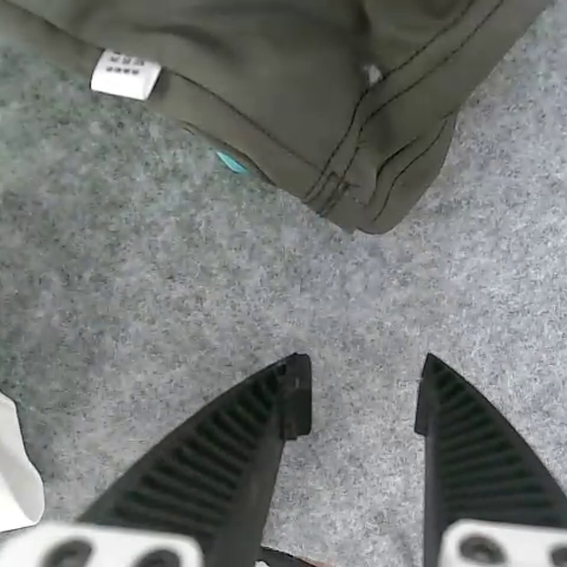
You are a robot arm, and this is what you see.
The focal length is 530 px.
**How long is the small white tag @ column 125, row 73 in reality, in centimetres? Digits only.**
1.6

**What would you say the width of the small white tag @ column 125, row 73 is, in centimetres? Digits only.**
1.1

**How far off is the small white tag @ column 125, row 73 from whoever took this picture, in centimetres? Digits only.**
13.8

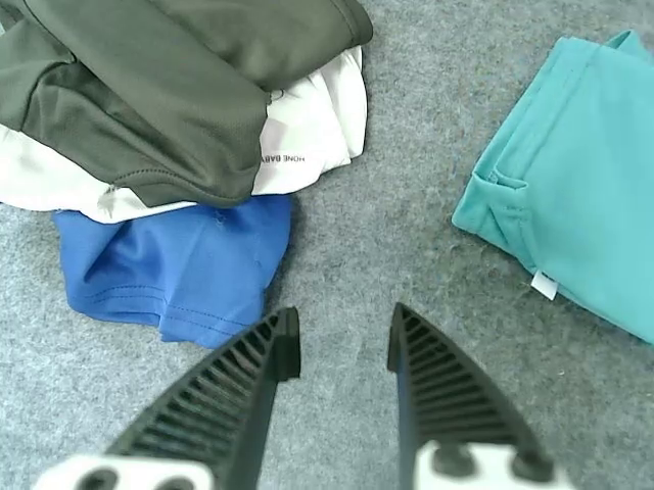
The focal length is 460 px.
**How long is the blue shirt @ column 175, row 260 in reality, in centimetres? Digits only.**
12.1

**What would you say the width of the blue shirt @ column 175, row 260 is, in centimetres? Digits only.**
7.1

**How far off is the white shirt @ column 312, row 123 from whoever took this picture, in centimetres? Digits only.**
27.2

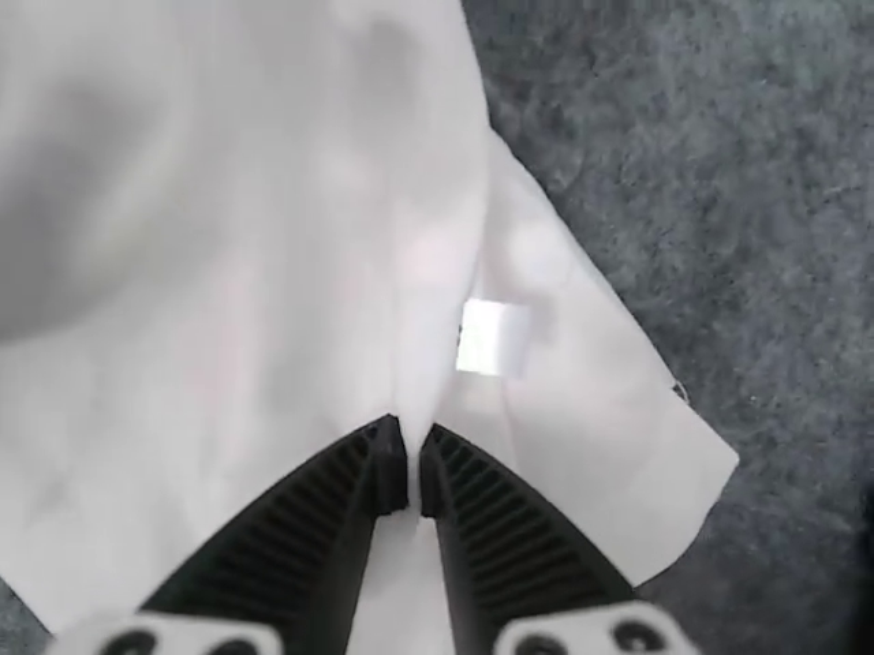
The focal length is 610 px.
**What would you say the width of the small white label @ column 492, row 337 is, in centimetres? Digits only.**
1.6

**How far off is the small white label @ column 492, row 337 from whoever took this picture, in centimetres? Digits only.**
14.2

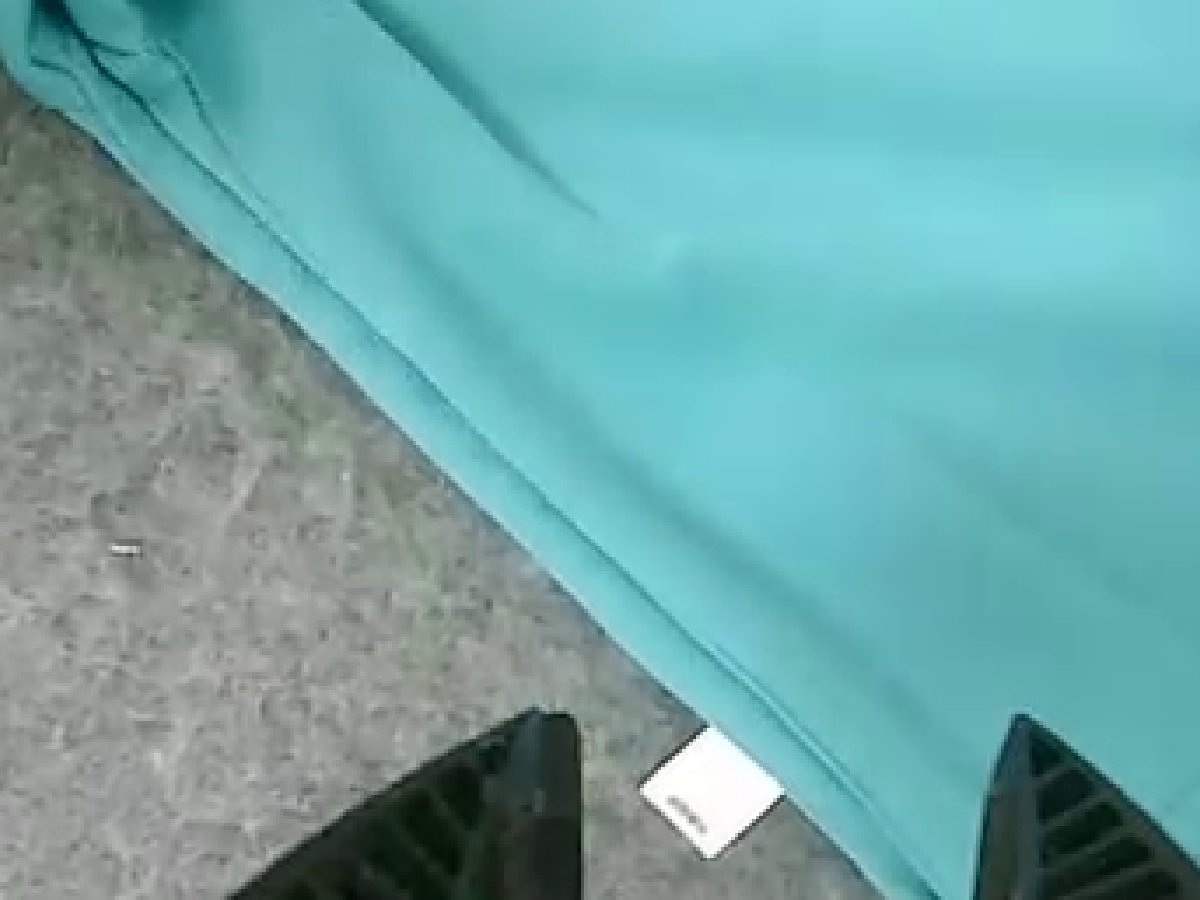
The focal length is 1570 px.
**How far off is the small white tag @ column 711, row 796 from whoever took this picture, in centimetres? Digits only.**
22.0

